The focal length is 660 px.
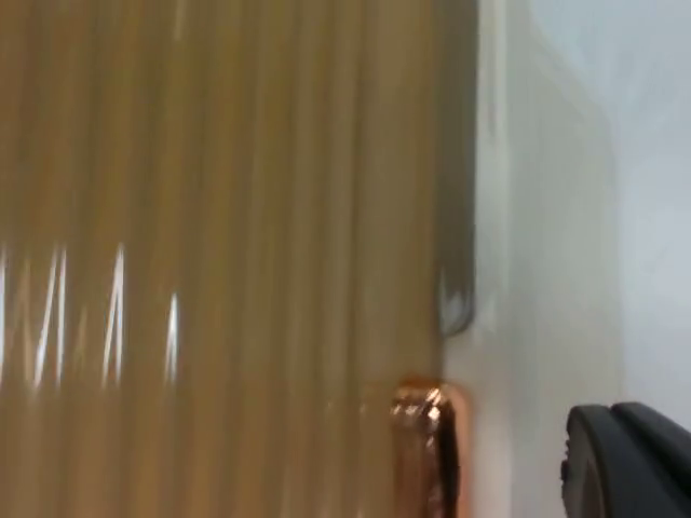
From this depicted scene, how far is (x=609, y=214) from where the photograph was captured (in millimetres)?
251

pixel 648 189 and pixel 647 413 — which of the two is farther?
pixel 648 189

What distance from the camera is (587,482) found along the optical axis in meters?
0.105

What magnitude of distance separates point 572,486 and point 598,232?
15.6 centimetres

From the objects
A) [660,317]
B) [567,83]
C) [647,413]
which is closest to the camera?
[647,413]

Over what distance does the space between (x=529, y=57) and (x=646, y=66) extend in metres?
0.048

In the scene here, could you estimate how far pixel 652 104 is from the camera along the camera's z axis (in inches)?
9.70

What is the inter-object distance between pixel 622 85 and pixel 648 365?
10.6 cm

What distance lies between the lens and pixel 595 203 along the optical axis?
255mm

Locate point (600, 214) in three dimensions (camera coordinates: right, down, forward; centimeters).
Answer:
(9.5, -2.1, 25.3)

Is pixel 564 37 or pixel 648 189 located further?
pixel 564 37

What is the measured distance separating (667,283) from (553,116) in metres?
0.081

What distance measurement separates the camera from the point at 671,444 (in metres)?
0.100

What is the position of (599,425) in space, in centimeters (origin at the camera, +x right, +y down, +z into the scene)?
(4.0, 2.5, 10.7)

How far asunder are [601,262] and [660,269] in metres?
0.021

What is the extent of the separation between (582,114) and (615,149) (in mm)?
20

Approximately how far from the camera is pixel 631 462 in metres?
0.094

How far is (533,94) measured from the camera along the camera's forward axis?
275 millimetres

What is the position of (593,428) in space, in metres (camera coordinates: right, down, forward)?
(0.039, 0.025, 0.106)

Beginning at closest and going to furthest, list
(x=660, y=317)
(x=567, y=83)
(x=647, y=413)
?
(x=647, y=413) < (x=660, y=317) < (x=567, y=83)

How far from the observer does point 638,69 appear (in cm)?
25.1

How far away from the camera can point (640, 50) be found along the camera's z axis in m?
0.252
